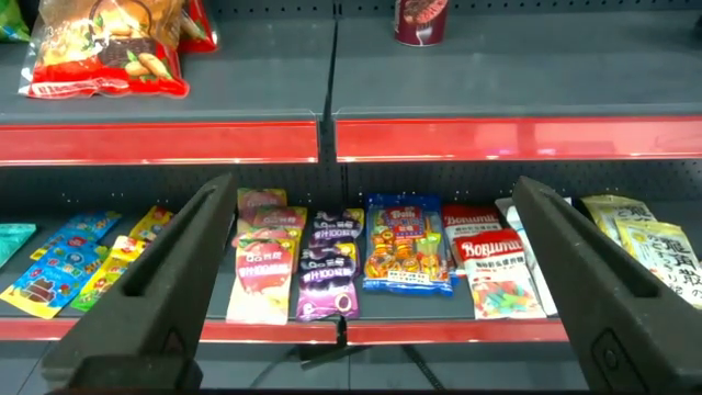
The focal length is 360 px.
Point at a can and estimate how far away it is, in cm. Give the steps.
Pixel: (410, 31)
Endpoints: (395, 23), (445, 23)
Apparent size = 445 - 395 = 50 px
Real size ≈ 6.2 cm
Distance = focal length * real size / apparent size = 360 * 6.2 / 50 = 44.6 cm
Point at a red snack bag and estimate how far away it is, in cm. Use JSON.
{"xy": [103, 45], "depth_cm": 37.0}
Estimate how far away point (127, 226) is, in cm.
81.2
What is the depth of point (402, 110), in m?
0.332
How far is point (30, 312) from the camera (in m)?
0.684
